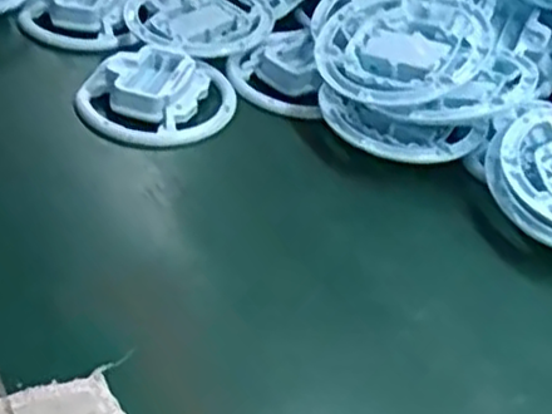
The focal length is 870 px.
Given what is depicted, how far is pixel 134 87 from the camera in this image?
581 mm

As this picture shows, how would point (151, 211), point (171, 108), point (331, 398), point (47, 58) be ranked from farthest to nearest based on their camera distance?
1. point (47, 58)
2. point (171, 108)
3. point (151, 211)
4. point (331, 398)

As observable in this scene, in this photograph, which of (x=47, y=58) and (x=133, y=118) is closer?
(x=133, y=118)

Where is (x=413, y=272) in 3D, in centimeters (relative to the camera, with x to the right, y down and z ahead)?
(7.4, 3.6, 48.2)

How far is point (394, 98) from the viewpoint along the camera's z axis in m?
0.540

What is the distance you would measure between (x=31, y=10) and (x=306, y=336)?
36.9 centimetres

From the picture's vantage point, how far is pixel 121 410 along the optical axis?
1.259ft

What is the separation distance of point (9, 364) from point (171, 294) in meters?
0.091

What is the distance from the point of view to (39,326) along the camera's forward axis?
41.1cm

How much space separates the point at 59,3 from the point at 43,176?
19.4 centimetres

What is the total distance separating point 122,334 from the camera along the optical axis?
1.366ft

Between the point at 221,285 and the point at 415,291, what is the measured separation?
10.4cm

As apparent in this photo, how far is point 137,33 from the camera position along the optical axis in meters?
0.631

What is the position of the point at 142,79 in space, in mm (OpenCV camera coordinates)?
(-91, -87, 588)

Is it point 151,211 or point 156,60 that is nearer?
point 151,211

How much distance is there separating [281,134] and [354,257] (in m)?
0.120

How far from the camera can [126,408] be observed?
0.385m

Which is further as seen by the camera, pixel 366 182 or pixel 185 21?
pixel 185 21

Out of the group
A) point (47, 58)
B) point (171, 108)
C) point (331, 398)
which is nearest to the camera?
point (331, 398)

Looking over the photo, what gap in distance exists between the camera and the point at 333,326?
1.452ft

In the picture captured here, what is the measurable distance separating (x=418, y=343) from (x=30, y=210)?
222mm

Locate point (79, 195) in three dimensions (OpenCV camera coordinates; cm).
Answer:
(-11.4, -0.7, 50.1)

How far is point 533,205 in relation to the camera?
494mm
